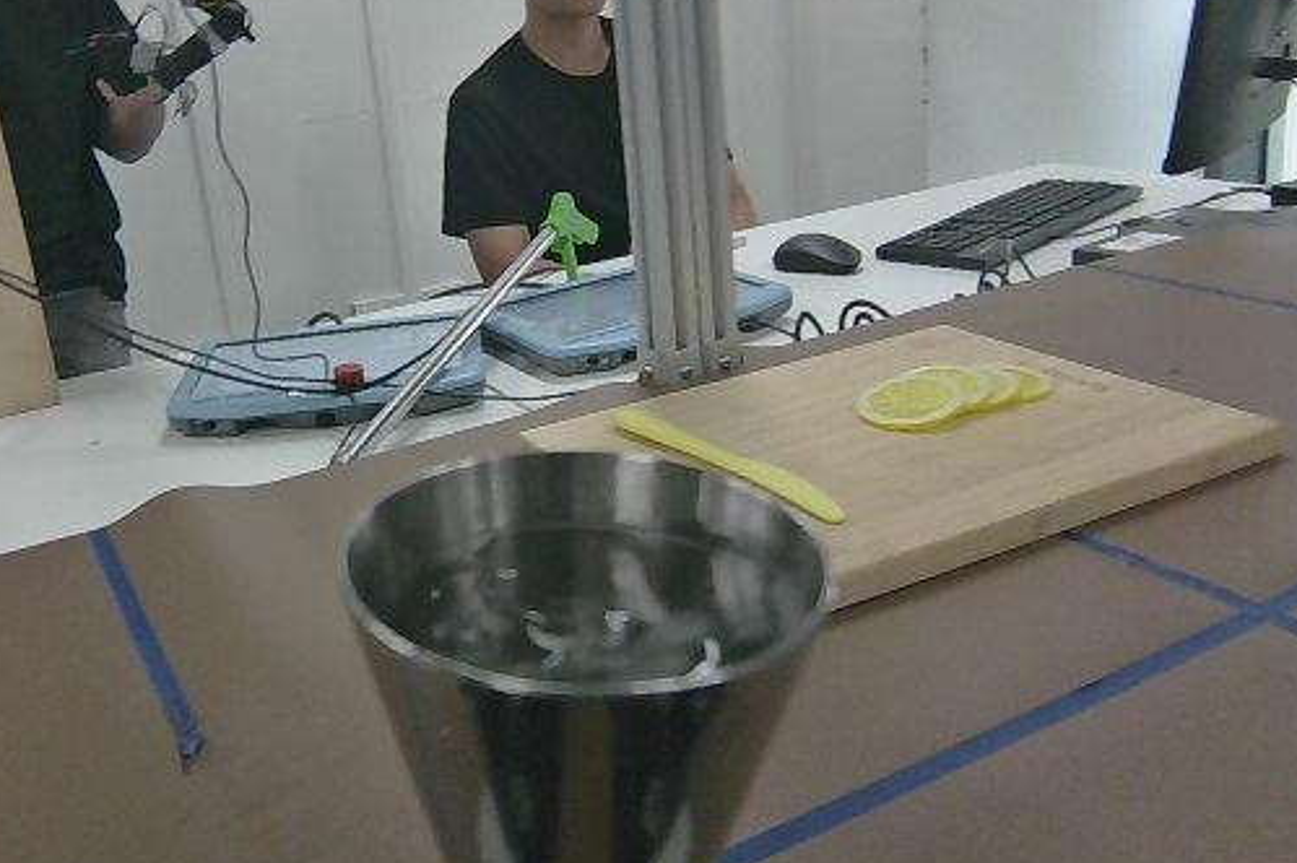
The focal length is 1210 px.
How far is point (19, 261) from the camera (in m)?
1.221
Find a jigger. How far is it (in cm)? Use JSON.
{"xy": [586, 625], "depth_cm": 13.9}
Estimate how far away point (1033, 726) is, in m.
0.432
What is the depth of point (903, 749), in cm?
42.8
